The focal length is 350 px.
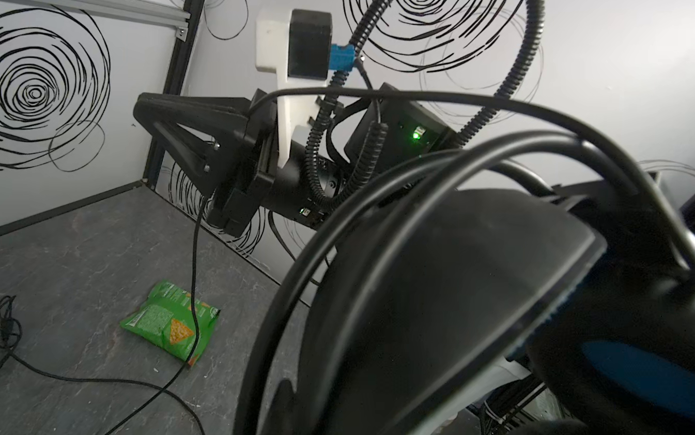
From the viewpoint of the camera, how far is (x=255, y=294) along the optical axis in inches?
31.00

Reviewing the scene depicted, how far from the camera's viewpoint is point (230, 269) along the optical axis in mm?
805

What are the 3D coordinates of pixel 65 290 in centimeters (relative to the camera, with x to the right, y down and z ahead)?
(-49.9, 12.1, 56.3)

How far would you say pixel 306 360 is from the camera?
0.262ft

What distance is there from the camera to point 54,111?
0.588 m

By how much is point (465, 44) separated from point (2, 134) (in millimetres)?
834

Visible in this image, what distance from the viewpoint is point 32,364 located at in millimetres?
463

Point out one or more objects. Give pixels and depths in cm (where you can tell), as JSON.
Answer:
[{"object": "black cable", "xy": [136, 383]}, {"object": "green snack bag", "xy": [168, 326], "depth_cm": 57.8}]

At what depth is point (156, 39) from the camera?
27.86 inches

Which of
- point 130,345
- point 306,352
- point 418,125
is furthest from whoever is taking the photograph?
point 130,345

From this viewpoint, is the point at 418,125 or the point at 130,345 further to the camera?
the point at 130,345

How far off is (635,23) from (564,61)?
0.319 ft

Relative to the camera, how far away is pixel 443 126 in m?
0.259

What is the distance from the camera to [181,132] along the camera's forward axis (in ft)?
0.790

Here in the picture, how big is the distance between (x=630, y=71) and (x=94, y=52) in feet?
3.075

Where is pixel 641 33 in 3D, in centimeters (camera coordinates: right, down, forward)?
(44.9, -26.9, 58.0)

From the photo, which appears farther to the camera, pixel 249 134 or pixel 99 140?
pixel 99 140

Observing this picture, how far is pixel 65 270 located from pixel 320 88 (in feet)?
2.143
